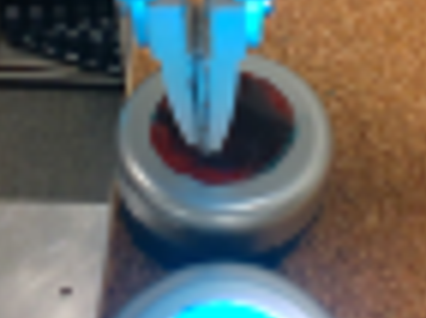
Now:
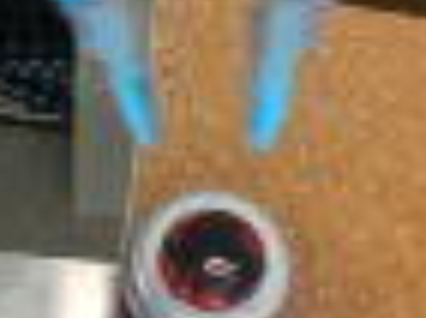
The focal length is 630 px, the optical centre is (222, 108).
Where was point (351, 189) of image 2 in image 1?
[412, 51]
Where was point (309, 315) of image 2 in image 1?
[365, 202]
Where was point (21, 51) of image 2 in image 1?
[68, 14]
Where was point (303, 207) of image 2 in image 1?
[350, 76]
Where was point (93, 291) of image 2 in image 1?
hidden
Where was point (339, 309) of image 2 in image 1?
[405, 193]
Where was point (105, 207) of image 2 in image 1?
hidden
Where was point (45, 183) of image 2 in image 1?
[103, 144]
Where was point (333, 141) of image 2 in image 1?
out of view
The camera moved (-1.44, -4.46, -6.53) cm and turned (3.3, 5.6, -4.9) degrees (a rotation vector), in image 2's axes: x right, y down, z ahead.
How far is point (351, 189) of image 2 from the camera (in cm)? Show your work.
In image 1: (412, 51)
Lens distortion: small
Without the rotation = (412, 51) rotated by (-3.3, -5.6, 4.9) degrees = (349, 102)
Parallax in y = 102 − 189 = -87 px
Pixels from centre = 102 − 108 = -6 px
Depth = (focal length × move down − pixels from centre × move ahead) / parallax = (630 × (-4.46) − (-6) × (-6.53)) / (-87) = (-2809.8 − 39.18) / (-87) = -2848.98 / (-87) = 32.7 cm
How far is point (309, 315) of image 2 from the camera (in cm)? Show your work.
In image 1: (365, 202)
Lens distortion: small
Without the rotation = (365, 202) rotated by (-3.3, -5.6, 4.9) degrees = (293, 247)
Parallax in y = 247 − 315 = -68 px
Pixels from centre = 247 − 108 = 139 px
Depth = (focal length × move down − pixels from centre × move ahead) / parallax = (630 × (-4.46) − 139 × (-6.53)) / (-68) = (-2809.8 − (-907.67)) / (-68) = -1902.13 / (-68) = 28.0 cm
